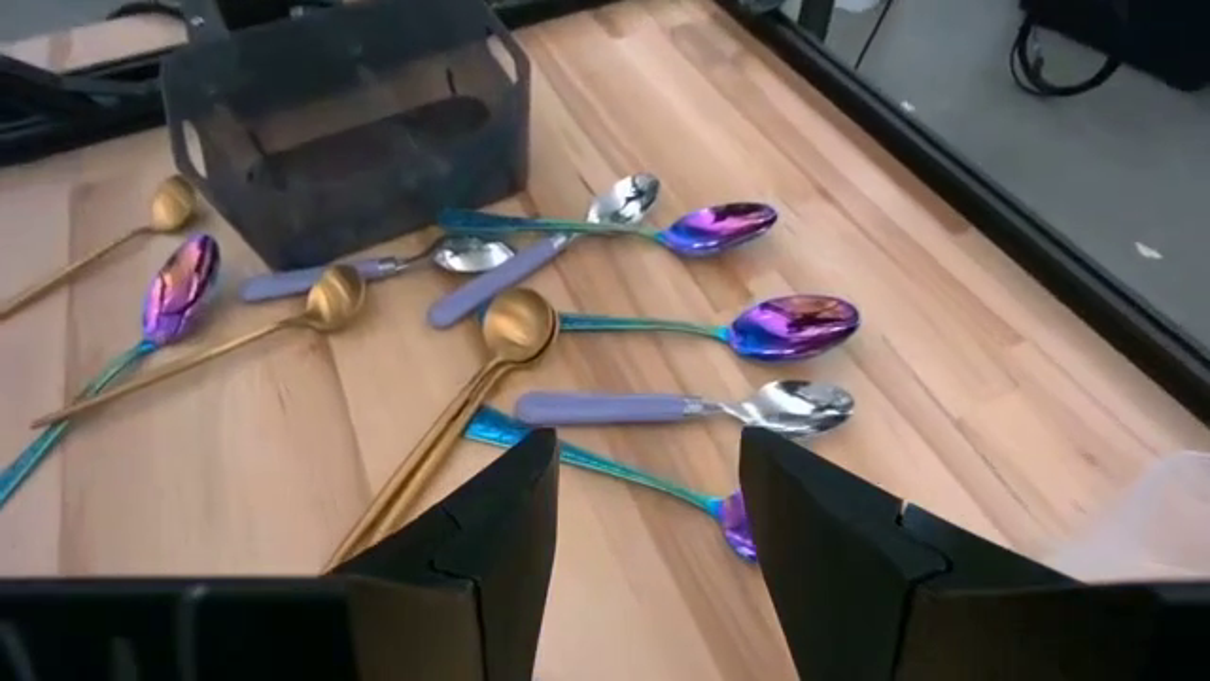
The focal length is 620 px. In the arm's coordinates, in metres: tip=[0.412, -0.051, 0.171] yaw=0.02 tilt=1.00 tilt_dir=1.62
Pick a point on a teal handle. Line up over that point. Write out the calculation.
Teal handle: at (615, 475)
Where the gripper would land: (644, 648)
Offset right in the picture: about -0.011 m
Offset up in the picture: about 0.077 m
Picture right, in the arm's axes = (cos(yaw), sin(yaw)) = (cos(0.02), sin(0.02)) = (1.000, 0.020)
Picture up, in the arm's axes = (-sin(yaw), cos(yaw)) = (-0.020, 1.000)
Move = offset right * picture right + offset up * picture up = -0.011 * (1.000, 0.020) + 0.077 * (-0.020, 1.000) = (-0.013, 0.077) m
New position = tip + move = (0.412, -0.051) + (-0.013, 0.077) = (0.399, 0.026) m
Length of the move = sqrt((-0.013)^2 + 0.077^2) = 0.078 m
Already lined up (within 0.02 m)? 0.078 >= 0.02, so no
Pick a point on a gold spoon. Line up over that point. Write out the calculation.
Gold spoon: at (445, 426)
Where the gripper would land: (644, 648)
Offset right in the picture: about -0.099 m
Offset up in the picture: about 0.105 m
Picture right, in the arm's axes = (cos(yaw), sin(yaw)) = (cos(0.02), sin(0.02)) = (1.000, 0.020)
Picture up, in the arm's axes = (-sin(yaw), cos(yaw)) = (-0.020, 1.000)
Move = offset right * picture right + offset up * picture up = -0.099 * (1.000, 0.020) + 0.105 * (-0.020, 1.000) = (-0.101, 0.103) m
New position = tip + move = (0.412, -0.051) + (-0.101, 0.103) = (0.311, 0.052) m
Length of the move = sqrt((-0.101)^2 + 0.103^2) = 0.144 m
Already lined up (within 0.02 m)? 0.144 >= 0.02, so no
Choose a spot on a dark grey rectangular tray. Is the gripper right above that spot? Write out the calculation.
Dark grey rectangular tray: at (350, 133)
Where the gripper would land: (644, 648)
Offset right in the picture: about -0.199 m
Offset up in the picture: about 0.335 m
Picture right, in the arm's axes = (cos(yaw), sin(yaw)) = (cos(0.02), sin(0.02)) = (1.000, 0.020)
Picture up, in the arm's axes = (-sin(yaw), cos(yaw)) = (-0.020, 1.000)
Move = offset right * picture right + offset up * picture up = -0.199 * (1.000, 0.020) + 0.335 * (-0.020, 1.000) = (-0.206, 0.331) m
New position = tip + move = (0.412, -0.051) + (-0.206, 0.331) = (0.206, 0.280) m
Length of the move = sqrt((-0.206)^2 + 0.331^2) = 0.390 m
Lined up (within 0.02 m)? 0.390 >= 0.02, so no
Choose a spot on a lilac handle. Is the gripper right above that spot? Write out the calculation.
Lilac handle: at (681, 405)
Where the gripper would land: (644, 648)
Offset right in the picture: about 0.023 m
Offset up in the picture: about 0.114 m
Picture right, in the arm's axes = (cos(yaw), sin(yaw)) = (cos(0.02), sin(0.02)) = (1.000, 0.020)
Picture up, in the arm's axes = (-sin(yaw), cos(yaw)) = (-0.020, 1.000)
Move = offset right * picture right + offset up * picture up = 0.023 * (1.000, 0.020) + 0.114 * (-0.020, 1.000) = (0.021, 0.114) m
New position = tip + move = (0.412, -0.051) + (0.021, 0.114) = (0.433, 0.063) m
Length of the move = sqrt(0.021^2 + 0.114^2) = 0.116 m
Lined up (within 0.02 m)? 0.116 >= 0.02, so no
